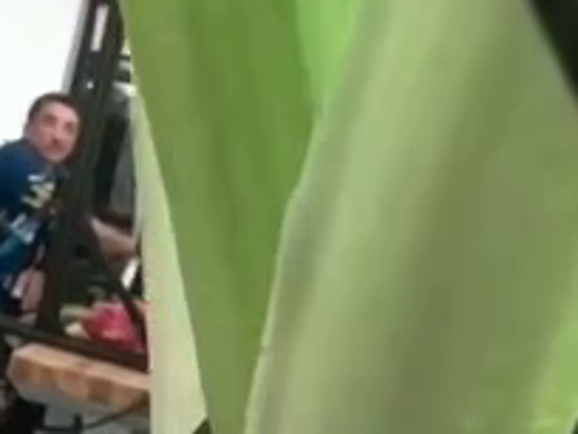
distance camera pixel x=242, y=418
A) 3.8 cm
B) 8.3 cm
B)
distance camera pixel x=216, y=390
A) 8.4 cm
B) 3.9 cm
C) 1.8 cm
A)
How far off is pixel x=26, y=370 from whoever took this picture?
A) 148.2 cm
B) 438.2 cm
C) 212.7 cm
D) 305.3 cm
A)
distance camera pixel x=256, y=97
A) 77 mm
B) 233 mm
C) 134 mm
A)
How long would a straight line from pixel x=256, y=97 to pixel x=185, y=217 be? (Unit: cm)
1.2 cm
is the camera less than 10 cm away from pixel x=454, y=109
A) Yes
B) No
A)
